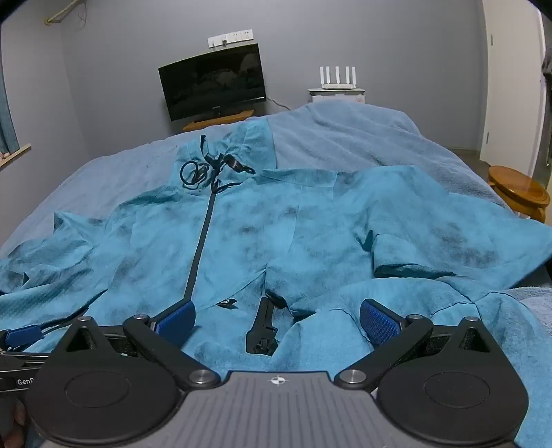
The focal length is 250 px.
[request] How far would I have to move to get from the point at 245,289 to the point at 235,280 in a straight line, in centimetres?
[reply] 2.9 centimetres.
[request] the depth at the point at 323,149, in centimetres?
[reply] 68.8 centimetres.
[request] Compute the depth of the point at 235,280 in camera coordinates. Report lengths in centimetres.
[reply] 32.7 centimetres.
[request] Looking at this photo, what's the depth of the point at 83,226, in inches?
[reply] 18.4 inches.
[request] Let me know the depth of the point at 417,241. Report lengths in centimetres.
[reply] 29.7 centimetres.
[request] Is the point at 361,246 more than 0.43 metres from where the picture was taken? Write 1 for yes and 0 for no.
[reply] 0
